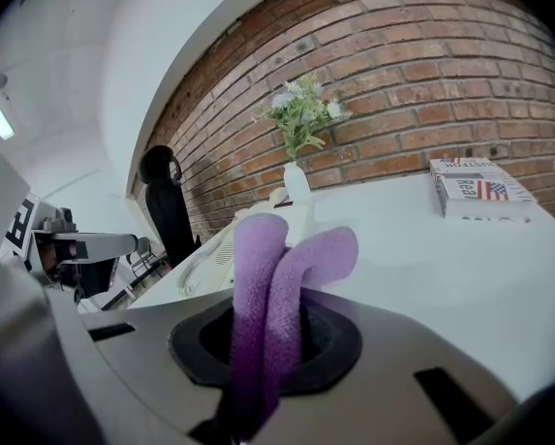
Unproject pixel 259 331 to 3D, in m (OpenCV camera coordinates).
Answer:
(-0.010, 0.062, 0.073)

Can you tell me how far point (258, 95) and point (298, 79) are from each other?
0.487 ft

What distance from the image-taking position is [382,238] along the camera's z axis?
0.199m

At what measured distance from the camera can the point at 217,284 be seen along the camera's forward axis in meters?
0.187

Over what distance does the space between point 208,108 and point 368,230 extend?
2.387ft

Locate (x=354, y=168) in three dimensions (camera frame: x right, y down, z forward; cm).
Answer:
(23.6, -16.1, 39.9)

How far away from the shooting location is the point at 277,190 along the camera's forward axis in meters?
0.507

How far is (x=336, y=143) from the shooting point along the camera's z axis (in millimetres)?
384

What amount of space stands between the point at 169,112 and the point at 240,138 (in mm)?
568

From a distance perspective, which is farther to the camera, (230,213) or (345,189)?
(230,213)

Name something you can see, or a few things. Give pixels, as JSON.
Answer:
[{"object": "cloth", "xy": [277, 286]}]

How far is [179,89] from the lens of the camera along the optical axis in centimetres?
48.2

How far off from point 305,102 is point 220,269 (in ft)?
1.191

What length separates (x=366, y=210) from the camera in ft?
0.912

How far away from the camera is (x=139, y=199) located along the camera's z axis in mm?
1749

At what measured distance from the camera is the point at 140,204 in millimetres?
1856

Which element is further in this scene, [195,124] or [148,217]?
[148,217]

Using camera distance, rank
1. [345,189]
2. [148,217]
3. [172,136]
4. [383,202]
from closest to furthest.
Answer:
[383,202], [345,189], [172,136], [148,217]
